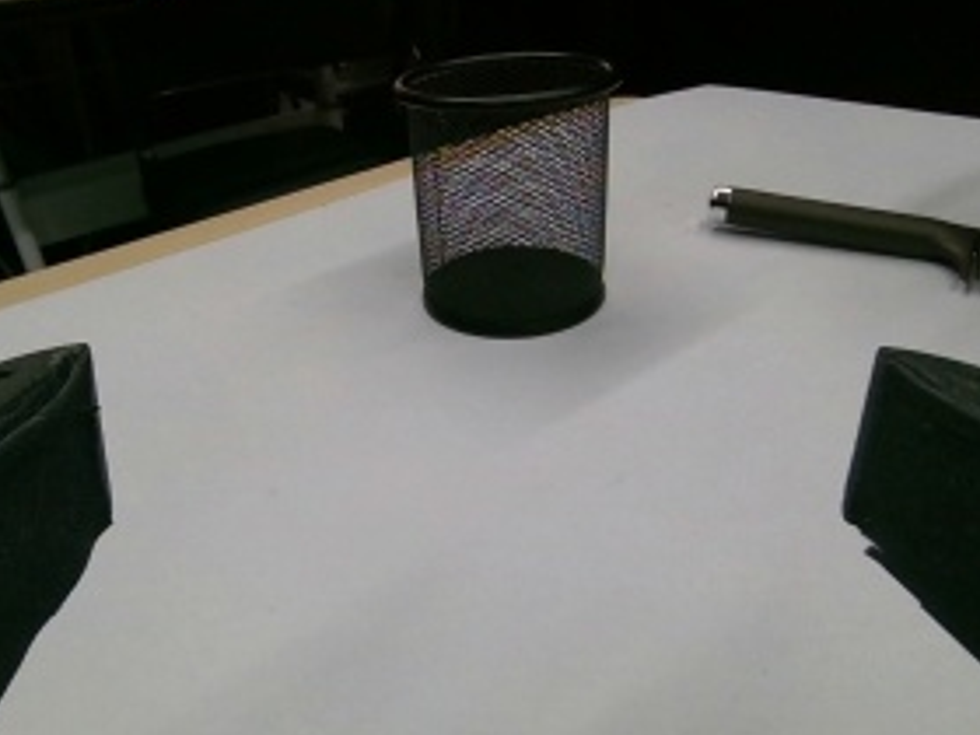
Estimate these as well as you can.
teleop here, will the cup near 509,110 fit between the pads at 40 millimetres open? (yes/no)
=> No.
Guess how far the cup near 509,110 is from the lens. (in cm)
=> Approx. 27.1 centimetres.
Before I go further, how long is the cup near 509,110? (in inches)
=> Approx. 4.7 inches.
